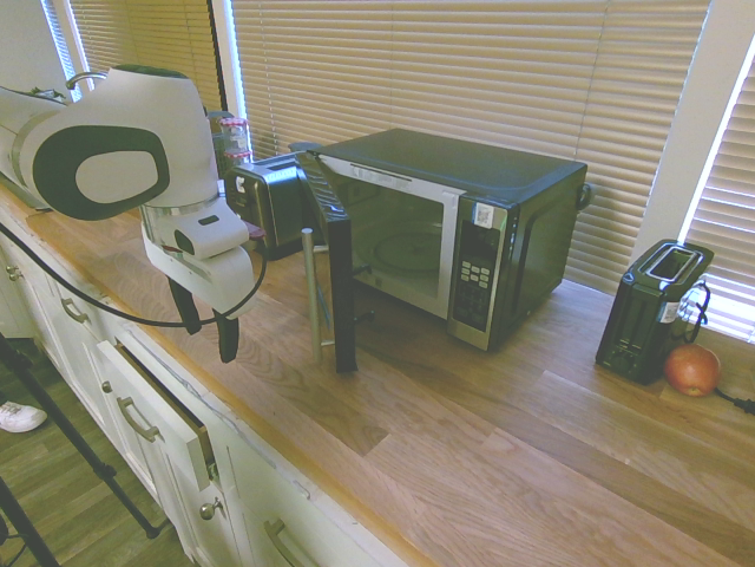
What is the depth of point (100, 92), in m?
0.421
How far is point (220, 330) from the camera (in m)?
0.574
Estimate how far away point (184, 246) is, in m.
0.494
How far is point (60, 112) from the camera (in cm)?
40.9
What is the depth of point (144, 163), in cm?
43.0
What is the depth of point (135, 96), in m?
0.427
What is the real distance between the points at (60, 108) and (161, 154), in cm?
9.6
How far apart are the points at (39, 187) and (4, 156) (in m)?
0.073
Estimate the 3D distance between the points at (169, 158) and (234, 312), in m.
0.172
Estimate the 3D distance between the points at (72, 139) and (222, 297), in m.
0.198
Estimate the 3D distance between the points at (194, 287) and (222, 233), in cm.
10.2
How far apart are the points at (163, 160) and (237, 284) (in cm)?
14.5
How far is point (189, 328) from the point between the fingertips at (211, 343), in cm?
4.2
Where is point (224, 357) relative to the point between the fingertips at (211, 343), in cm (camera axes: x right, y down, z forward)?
3.0, 1.3, -3.8
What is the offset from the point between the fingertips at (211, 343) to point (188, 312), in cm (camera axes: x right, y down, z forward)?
-3.3, -4.2, 0.0
